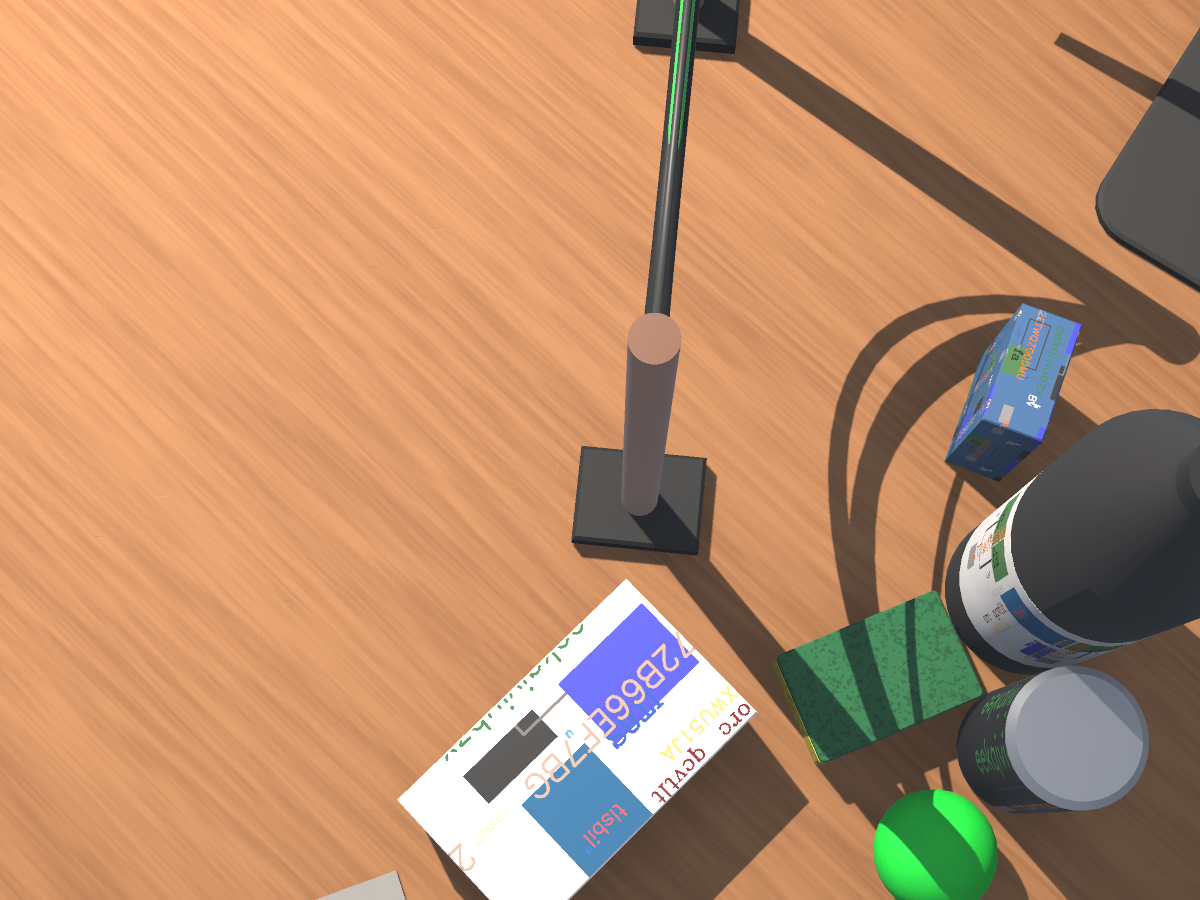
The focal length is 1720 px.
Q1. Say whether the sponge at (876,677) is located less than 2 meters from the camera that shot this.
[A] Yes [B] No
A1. [A] Yes

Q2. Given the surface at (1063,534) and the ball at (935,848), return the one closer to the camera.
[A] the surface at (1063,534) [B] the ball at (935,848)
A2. [A] the surface at (1063,534)

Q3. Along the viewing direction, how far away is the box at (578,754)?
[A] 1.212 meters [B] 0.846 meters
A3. [B] 0.846 meters

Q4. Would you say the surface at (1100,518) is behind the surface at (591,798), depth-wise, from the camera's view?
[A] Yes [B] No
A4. [B] No

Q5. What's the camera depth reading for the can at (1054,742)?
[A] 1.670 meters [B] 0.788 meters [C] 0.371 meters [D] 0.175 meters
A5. [B] 0.788 meters

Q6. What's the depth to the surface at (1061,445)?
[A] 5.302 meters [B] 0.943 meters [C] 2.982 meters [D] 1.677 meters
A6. [B] 0.943 meters

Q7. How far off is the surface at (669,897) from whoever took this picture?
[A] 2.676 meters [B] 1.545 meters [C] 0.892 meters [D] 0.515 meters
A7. [C] 0.892 meters

